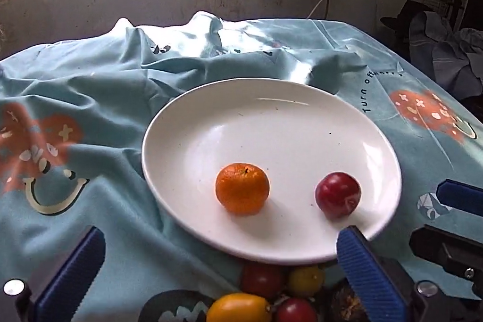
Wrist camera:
Query: Quick one: tapping the orange located at (242, 185) to move it farther from the red fruit located at (338, 191). left or right side, as seen in the image?
1. left 2. right
Result: 2.
Query: Setting something down next to the red fruit located at (338, 191) but not between the red fruit located at (338, 191) and the orange located at (242, 185), which side of the red fruit located at (338, 191) should it go, right or left?
1. right 2. left
Result: 1.
Query: Would nudging the camera leftward bring the blue cloth located at (58, 119) closer to the middle of the view?
1. no 2. yes
Result: 2.
Query: In a list sorted by decreasing x-coordinate, would an object exactly at the image centre come before or after the blue cloth located at (58, 119)?
1. after 2. before
Result: 2.
